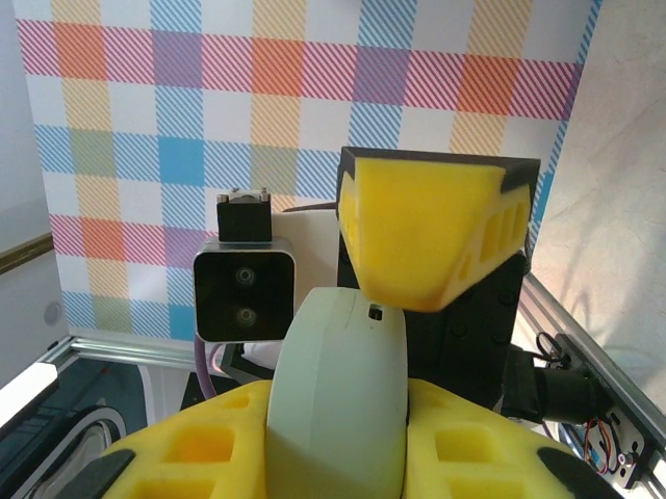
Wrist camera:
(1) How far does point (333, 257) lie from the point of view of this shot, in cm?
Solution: 18.1
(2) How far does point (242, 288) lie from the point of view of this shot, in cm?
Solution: 16.7
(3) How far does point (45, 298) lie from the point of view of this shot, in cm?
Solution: 210.9
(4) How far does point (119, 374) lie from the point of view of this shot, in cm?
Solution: 334.3
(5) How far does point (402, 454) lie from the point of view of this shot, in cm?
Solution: 7.3
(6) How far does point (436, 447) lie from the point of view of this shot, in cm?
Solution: 6.7
